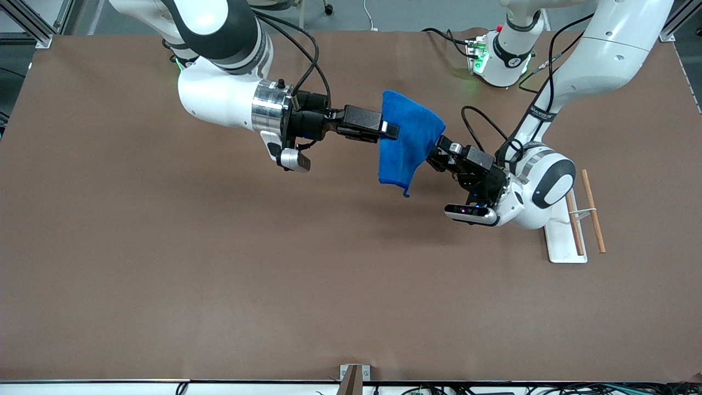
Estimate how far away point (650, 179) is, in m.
1.153
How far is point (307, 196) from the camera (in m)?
1.153
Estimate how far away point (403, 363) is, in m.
0.976
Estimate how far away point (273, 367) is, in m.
0.981
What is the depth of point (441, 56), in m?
1.339
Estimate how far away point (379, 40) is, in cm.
135.3
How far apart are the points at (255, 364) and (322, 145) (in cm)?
69.8
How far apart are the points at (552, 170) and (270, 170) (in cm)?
82.3
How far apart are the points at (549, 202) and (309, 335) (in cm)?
70.3
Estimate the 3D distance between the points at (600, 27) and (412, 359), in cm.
86.1
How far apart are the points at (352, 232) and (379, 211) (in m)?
0.108
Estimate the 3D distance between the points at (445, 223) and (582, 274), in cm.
41.6
